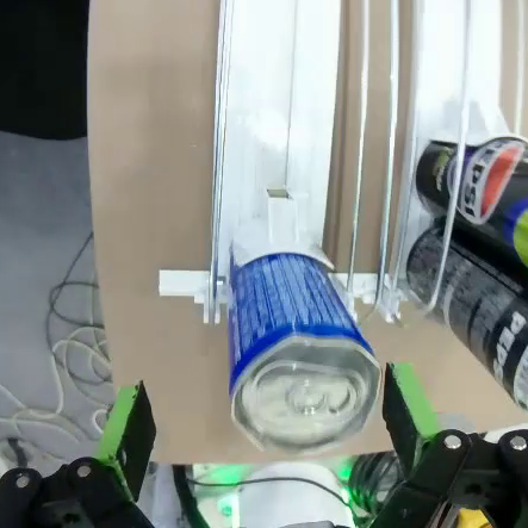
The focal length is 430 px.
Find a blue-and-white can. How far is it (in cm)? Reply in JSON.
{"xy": [306, 372], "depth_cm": 13.3}
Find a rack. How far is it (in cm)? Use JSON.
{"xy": [279, 32], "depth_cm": 22.2}
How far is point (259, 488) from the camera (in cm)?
47.3
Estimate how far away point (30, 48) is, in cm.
61.3
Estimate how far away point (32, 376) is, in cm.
129.8
